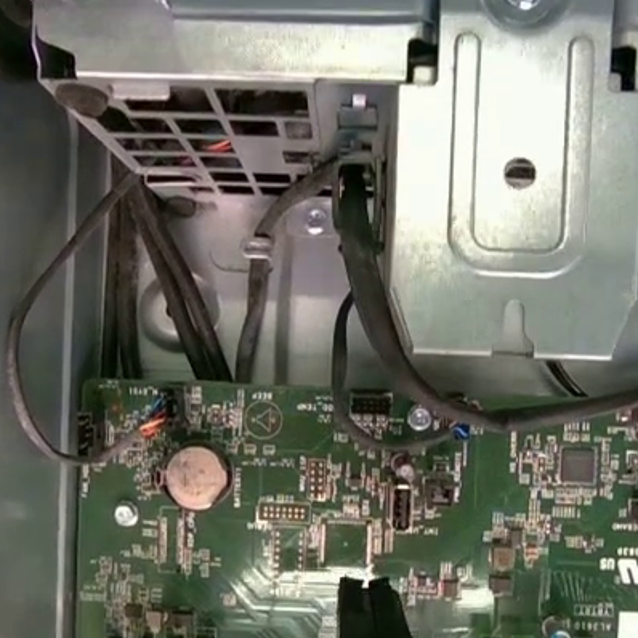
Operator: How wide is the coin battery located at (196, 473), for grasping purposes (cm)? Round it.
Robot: about 2 centimetres
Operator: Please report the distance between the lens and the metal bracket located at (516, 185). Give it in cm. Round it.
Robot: about 12 centimetres
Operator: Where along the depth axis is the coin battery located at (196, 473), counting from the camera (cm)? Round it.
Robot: about 20 centimetres
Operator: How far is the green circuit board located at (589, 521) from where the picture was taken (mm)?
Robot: about 208 millimetres
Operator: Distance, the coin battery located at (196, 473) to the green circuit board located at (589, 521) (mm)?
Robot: about 129 millimetres
